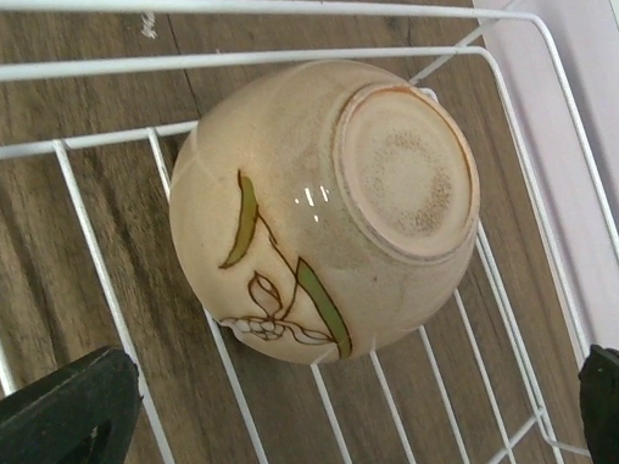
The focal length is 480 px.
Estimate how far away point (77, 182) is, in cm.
16.1
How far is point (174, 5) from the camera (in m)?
0.106
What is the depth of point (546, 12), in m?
0.303
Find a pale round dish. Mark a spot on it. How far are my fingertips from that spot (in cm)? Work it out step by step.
Where the fingertips would meet: at (358, 376), depth ≈ 9.5 cm
Pale round dish: at (324, 201), depth ≈ 13.2 cm
Forward = object depth - fingertip depth = 13.2 - 9.5 = 3.7 cm
Right of the fingertips ≈ -0.9 cm
Down from the fingertips ≈ -3.5 cm
Total distance = √(forward² + right² + down²) = √(3.7² + (-0.9)² + (-3.5)²) = 5.2 cm
